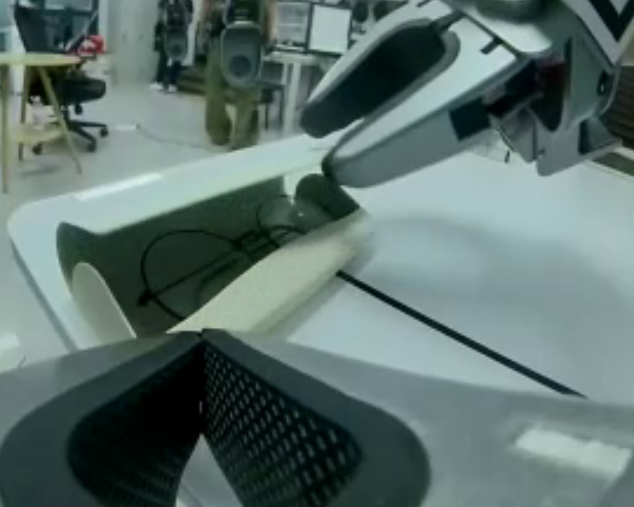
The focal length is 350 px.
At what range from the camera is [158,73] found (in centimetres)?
416.1

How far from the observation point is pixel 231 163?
0.31 meters

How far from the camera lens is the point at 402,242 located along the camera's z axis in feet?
0.79

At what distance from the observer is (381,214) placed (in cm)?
27.1

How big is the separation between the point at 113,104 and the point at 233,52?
1.90m

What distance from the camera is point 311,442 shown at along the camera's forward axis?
0.278 feet

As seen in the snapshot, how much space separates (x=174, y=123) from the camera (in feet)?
9.71

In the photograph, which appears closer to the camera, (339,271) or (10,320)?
(339,271)

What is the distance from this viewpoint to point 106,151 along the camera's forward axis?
211.3cm

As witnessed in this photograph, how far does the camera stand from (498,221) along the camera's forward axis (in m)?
0.30

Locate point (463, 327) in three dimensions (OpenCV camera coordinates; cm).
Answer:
(7.1, 3.7, 18.3)

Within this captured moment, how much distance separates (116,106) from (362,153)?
3.80 meters

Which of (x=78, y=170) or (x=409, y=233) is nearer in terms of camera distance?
(x=409, y=233)

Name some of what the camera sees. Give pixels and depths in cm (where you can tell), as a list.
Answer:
- glasses [219,240]
- case [266,287]: 15.0 cm

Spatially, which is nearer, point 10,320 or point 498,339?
point 498,339

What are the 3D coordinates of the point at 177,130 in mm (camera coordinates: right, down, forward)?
(-1200, -1059, 2799)

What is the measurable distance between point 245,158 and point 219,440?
26.8 cm

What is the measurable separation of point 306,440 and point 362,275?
0.12m
